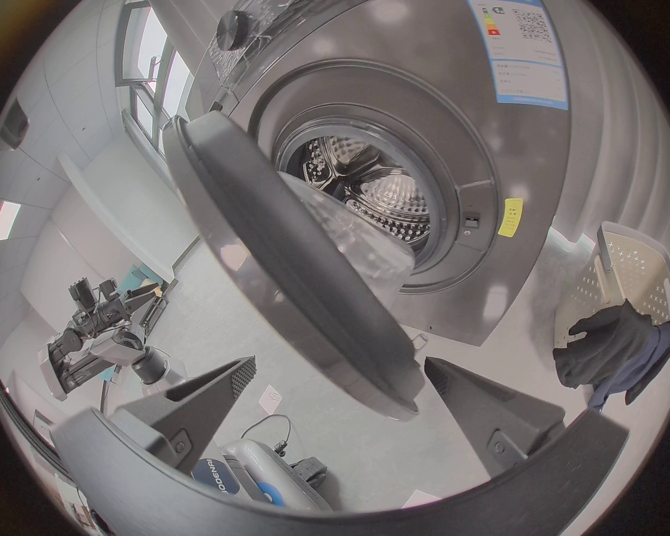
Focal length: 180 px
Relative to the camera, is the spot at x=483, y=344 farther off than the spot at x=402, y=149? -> yes
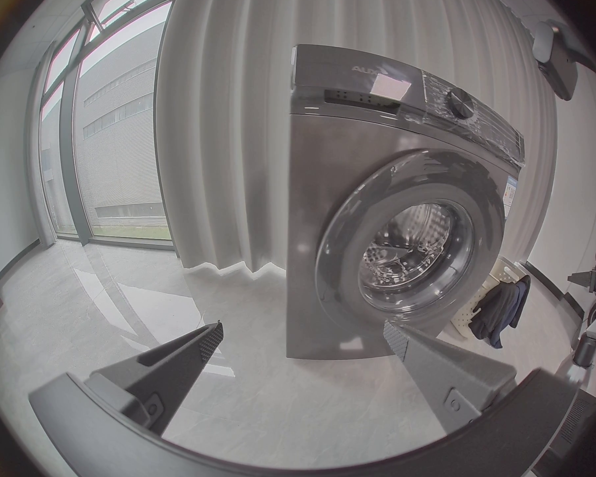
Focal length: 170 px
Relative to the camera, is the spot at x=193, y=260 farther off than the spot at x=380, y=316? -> yes
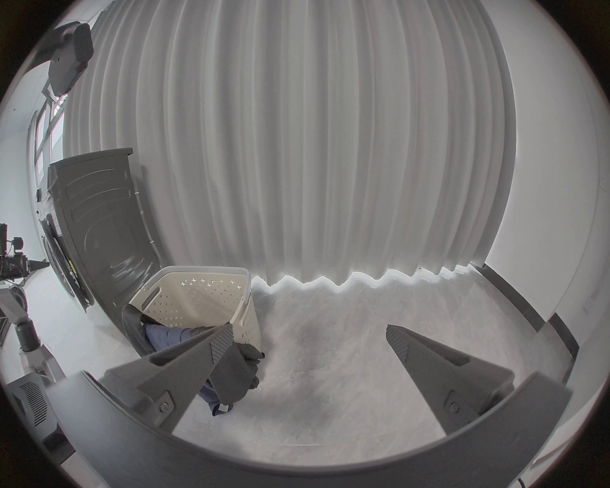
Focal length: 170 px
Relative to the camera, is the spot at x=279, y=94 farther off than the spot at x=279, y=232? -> no
